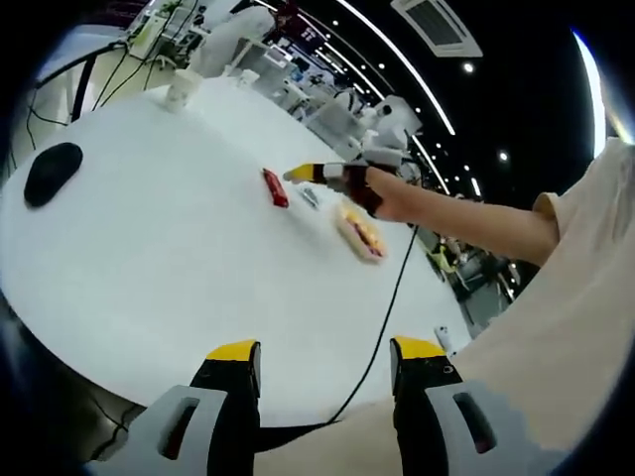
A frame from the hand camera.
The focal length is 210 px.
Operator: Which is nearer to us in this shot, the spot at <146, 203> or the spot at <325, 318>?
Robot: The spot at <146, 203>.
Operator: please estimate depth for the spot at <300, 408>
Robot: 7 in.
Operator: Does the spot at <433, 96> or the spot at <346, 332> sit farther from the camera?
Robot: The spot at <433, 96>.
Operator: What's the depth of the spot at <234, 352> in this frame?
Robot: 3 in.
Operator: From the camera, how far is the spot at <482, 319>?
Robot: 165 in.
